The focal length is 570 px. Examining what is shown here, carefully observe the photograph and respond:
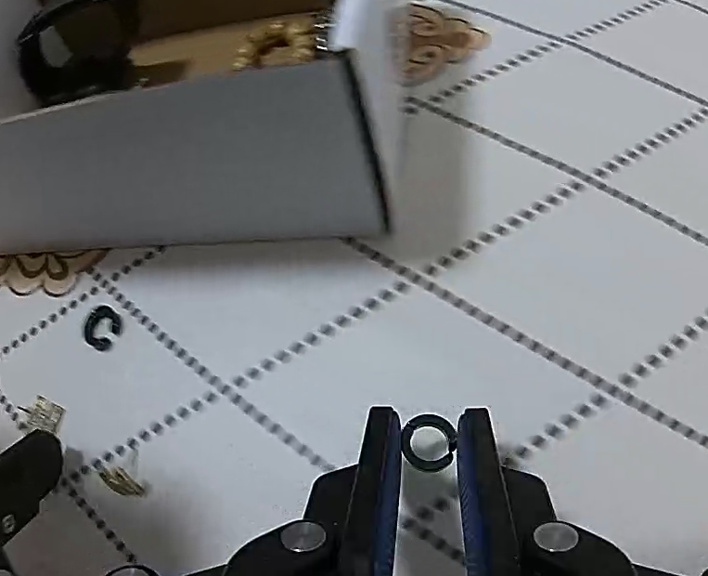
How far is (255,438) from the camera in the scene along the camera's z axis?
0.502ft

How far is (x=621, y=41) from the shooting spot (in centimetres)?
19.3

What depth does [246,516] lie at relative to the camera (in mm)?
144

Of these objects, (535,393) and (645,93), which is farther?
(645,93)

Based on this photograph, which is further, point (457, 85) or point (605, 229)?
point (457, 85)

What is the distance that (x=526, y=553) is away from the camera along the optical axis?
0.07 m

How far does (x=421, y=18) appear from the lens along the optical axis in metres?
0.22

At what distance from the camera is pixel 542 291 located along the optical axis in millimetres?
155

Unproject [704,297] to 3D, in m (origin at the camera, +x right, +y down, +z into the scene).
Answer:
(0.101, 0.003, 0.143)

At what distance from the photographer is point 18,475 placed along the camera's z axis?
0.429 feet

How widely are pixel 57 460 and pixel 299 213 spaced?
4.13 inches

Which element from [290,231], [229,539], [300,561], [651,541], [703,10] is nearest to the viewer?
[300,561]

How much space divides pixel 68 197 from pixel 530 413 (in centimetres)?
15.0

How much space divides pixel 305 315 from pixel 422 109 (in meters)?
0.08

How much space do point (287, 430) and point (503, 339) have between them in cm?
6.4

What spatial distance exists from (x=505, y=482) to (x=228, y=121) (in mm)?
98

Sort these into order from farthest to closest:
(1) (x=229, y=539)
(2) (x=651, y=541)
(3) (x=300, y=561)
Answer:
(1) (x=229, y=539), (2) (x=651, y=541), (3) (x=300, y=561)

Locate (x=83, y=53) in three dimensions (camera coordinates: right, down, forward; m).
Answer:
(-0.118, -0.097, 0.209)

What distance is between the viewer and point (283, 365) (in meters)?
0.16

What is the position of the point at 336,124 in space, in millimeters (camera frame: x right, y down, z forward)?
(-5, -38, 128)

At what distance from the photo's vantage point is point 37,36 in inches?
7.73

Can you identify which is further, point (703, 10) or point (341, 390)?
point (703, 10)

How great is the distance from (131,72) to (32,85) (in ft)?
0.17
